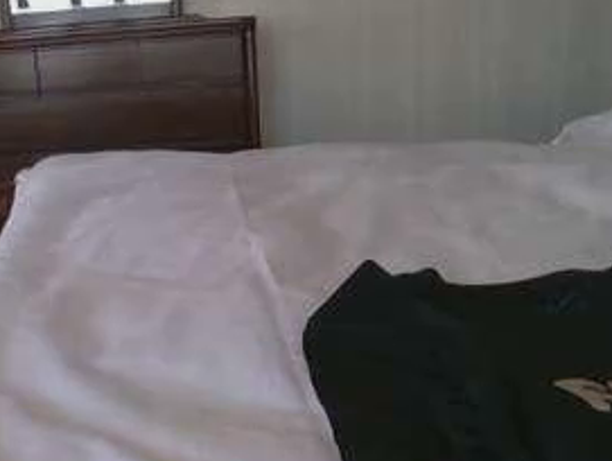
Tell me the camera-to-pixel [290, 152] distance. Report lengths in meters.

1.54

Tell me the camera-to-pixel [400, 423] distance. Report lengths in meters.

0.46

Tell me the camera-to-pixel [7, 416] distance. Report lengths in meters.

0.52

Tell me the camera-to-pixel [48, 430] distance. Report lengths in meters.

0.49

